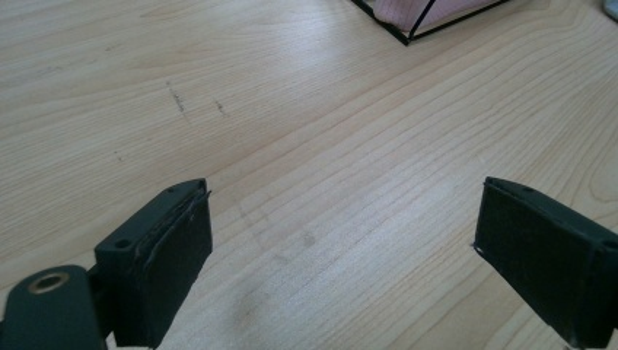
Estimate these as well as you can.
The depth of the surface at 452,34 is 246 millimeters.
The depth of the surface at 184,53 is 222 millimeters.
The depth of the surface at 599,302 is 62 millimeters.
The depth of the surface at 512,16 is 263 millimeters.
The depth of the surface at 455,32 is 248 millimeters.
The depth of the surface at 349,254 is 151 millimeters.
